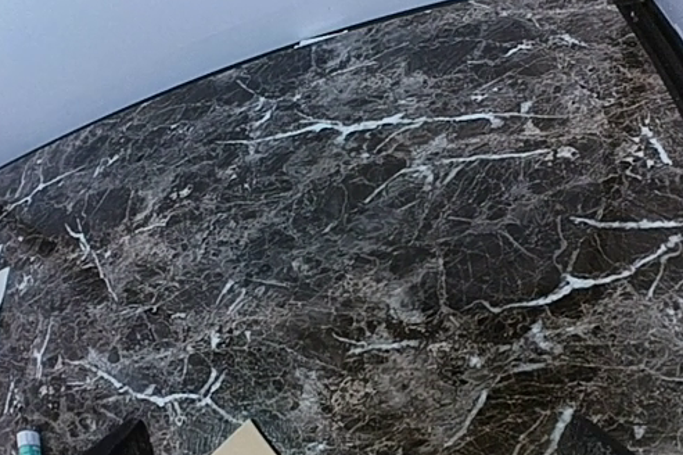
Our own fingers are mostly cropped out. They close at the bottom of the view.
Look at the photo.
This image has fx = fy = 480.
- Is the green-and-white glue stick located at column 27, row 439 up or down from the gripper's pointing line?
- Down.
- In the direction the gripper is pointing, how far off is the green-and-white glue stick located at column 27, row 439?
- 15.0 centimetres.
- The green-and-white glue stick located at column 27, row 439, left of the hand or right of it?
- Left.
